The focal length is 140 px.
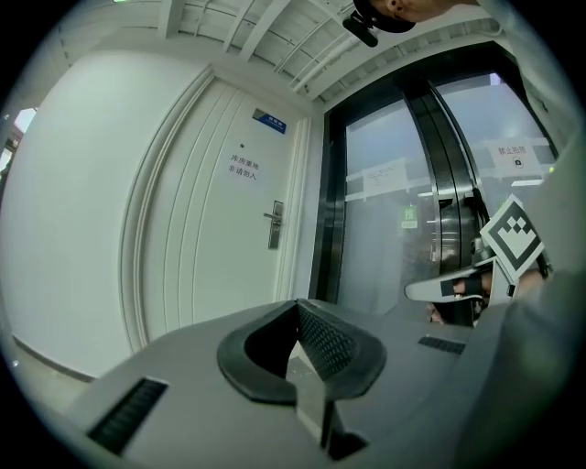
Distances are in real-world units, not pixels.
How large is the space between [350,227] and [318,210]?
0.303 m

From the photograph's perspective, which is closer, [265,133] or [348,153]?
[265,133]

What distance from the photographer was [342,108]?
1.142 metres

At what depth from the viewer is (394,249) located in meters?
0.734

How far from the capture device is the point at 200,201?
0.677 m

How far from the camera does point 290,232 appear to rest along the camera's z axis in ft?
3.192

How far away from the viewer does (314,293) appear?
1025 mm

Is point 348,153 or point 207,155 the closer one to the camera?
point 207,155

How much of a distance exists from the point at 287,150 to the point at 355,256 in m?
0.974

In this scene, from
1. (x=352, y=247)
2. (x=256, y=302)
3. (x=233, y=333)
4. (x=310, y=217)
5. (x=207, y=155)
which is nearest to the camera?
(x=233, y=333)

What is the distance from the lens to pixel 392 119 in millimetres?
785

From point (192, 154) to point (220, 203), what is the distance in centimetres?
34.8

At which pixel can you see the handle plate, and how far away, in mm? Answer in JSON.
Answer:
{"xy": [273, 224], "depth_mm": 932}

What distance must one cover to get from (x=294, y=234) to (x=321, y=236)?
0.237 meters

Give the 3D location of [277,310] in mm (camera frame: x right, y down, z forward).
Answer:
(-12, 54, 90)

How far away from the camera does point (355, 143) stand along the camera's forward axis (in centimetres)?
106.6

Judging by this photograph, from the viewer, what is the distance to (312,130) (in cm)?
115.0

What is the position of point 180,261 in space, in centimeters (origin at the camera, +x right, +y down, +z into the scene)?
(-61.2, 15.4, 61.4)
